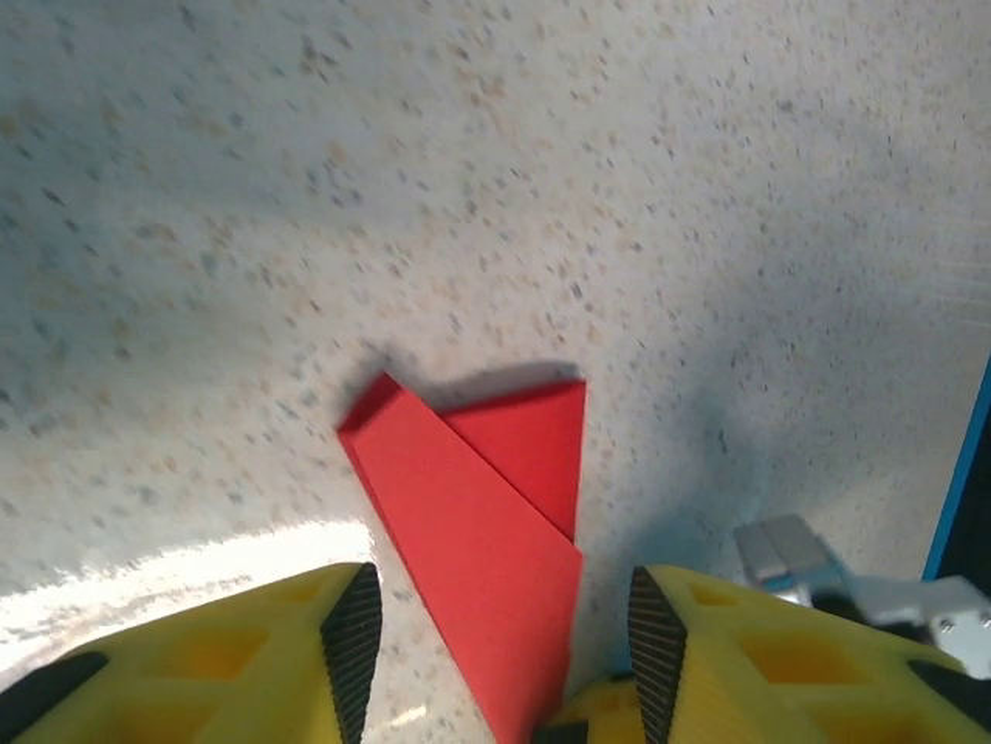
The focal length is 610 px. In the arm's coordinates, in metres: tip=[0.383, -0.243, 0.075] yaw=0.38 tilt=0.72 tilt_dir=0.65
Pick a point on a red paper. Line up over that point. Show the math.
Red paper: pixel (493, 569)
Where the gripper would land: (328, 456)
Gap right in the picture: about 0.044 m
Gap up in the picture: about -0.048 m
Picture right, in the arm's axes = (cos(yaw), sin(yaw)) = (cos(0.38), sin(0.38)) = (0.929, 0.371)
Picture up, in the arm's axes = (-sin(yaw), cos(yaw)) = (-0.371, 0.929)
Move = gap right * picture right + gap up * picture up = 0.044 * (0.929, 0.371) + (-0.048) * (-0.371, 0.929) = (0.059, -0.028) m
Goal = tip + move = (0.383, -0.243) + (0.059, -0.028) = (0.442, -0.271) m
Distance to move = sqrt(0.059^2 + (-0.028)^2) = 0.065 m
Lined up before the move (within 0.02 m)? 0.065 >= 0.02, so no
